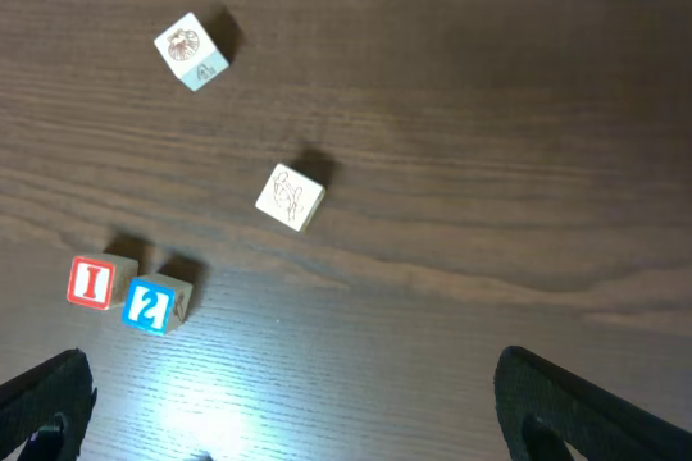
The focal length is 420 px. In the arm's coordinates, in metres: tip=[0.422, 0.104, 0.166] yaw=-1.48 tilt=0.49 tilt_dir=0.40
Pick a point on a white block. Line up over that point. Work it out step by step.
White block: pixel (292, 194)
Spot straight below the gripper: (332, 293)
Error right in the image ≈ -0.021 m
Error up in the image ≈ 0.060 m
Image right, in the arm's axes = (cos(yaw), sin(yaw)) = (cos(-1.48), sin(-1.48)) = (0.091, -0.996)
Image up, in the arm's axes = (-sin(yaw), cos(yaw)) = (0.996, 0.091)
Move = error right × image right + error up × image up = -0.021 × (0.091, -0.996) + 0.060 × (0.996, 0.091) = (0.058, 0.026) m
Goal = tip + move = (0.422, 0.104) + (0.058, 0.026) = (0.480, 0.130) m
Distance to move = √(0.058² + 0.026²) = 0.064 m
Lined up before moving (within 0.02 m)? 0.064 ≥ 0.02, so no
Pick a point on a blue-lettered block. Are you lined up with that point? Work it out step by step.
Blue-lettered block: pixel (158, 296)
Spot straight below the gripper: (332, 293)
Error right in the image ≈ -0.103 m
Error up in the image ≈ -0.001 m
Image right, in the arm's axes = (cos(yaw), sin(yaw)) = (cos(-1.48), sin(-1.48)) = (0.091, -0.996)
Image up, in the arm's axes = (-sin(yaw), cos(yaw)) = (0.996, 0.091)
Move = error right × image right + error up × image up = -0.103 × (0.091, -0.996) + (-0.001) × (0.996, 0.091) = (-0.010, 0.102) m
Goal = tip + move = (0.422, 0.104) + (-0.010, 0.102) = (0.412, 0.206) m
Distance to move = √((-0.010)² + 0.102²) = 0.102 m
Lined up (within 0.02 m)? 0.102 ≥ 0.02, so no
